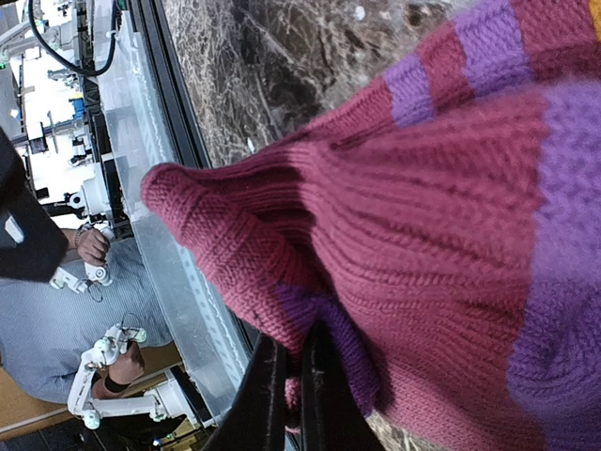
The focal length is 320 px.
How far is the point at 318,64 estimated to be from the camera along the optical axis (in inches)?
2.85

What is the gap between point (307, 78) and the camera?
0.077 metres

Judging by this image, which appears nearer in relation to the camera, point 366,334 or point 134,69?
point 366,334

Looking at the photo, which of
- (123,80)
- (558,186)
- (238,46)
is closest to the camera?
(558,186)

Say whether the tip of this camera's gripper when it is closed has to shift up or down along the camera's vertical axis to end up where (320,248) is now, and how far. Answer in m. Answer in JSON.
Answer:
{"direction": "up", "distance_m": 0.025}

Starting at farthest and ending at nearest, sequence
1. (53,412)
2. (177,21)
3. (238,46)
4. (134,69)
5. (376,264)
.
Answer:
1. (53,412)
2. (134,69)
3. (177,21)
4. (238,46)
5. (376,264)

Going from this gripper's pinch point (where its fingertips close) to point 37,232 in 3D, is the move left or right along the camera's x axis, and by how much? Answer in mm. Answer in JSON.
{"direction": "left", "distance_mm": 73}

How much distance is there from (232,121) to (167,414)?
3.256ft

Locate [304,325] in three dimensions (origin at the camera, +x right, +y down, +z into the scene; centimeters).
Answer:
(0.3, 2.3, 7.3)

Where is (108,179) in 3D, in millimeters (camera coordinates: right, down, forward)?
(-409, -104, 637)

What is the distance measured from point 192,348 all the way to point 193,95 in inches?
12.80

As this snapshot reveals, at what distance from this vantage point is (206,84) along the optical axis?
5.05 inches

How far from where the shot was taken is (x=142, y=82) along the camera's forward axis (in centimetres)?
20.7

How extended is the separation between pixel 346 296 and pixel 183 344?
44.9 cm

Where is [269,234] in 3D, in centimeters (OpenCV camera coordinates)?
(-0.5, 0.2, 7.7)

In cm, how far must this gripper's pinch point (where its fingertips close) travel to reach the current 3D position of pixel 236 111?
8.2

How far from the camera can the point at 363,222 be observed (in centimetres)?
6.2

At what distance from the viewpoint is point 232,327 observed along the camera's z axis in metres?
0.197

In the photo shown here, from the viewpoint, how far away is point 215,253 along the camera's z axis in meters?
0.072

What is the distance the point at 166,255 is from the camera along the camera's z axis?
0.310 meters

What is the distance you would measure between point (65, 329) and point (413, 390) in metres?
0.934

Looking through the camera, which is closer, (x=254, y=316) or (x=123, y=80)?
(x=254, y=316)

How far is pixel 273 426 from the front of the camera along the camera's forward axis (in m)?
0.045

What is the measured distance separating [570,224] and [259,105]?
91 mm

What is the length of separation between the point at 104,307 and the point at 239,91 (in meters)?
0.857

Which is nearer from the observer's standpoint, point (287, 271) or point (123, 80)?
point (287, 271)

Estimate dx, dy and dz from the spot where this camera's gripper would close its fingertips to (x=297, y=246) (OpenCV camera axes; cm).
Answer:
(0.0, -2.5, 0.1)
